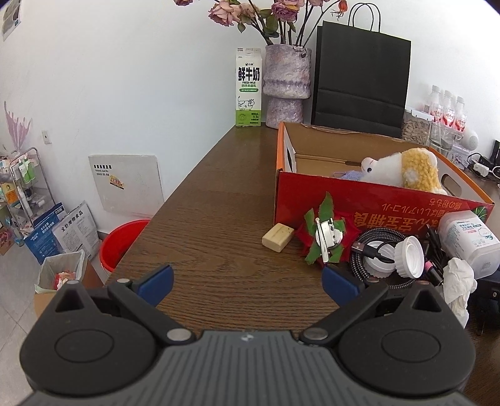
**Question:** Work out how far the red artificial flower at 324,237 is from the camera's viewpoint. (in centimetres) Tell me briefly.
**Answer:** It's 21.4 cm away.

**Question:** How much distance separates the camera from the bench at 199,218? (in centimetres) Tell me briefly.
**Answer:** Somewhere near 28.5 cm.

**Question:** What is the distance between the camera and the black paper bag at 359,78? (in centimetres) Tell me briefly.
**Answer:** It's 49.5 cm away.

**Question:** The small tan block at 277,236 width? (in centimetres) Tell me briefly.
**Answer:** Roughly 2.4 cm.

